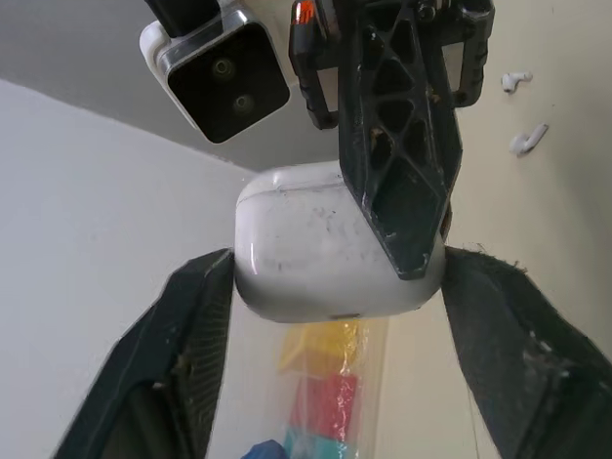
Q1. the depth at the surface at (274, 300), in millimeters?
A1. Close to 96mm.

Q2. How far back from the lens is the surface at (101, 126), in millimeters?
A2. The camera is 834mm from the surface at (101, 126).

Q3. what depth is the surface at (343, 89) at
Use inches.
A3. Its depth is about 3.9in.

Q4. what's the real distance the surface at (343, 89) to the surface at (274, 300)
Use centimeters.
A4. I'd say 5.7cm.

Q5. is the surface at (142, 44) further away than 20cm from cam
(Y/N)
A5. N

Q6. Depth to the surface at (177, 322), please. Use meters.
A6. Around 0.066m.

